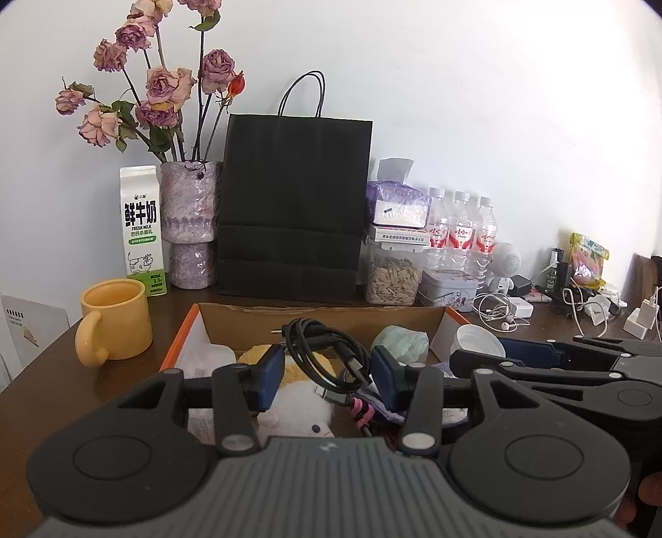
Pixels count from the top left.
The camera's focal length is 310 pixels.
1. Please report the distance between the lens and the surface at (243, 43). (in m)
0.49 metres.
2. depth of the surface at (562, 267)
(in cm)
64 centimetres.
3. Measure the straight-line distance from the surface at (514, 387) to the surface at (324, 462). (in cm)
6 centimetres.
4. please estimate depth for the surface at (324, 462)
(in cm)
5 centimetres.
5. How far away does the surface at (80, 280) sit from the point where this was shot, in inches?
25 inches.
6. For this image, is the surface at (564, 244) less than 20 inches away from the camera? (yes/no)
No.
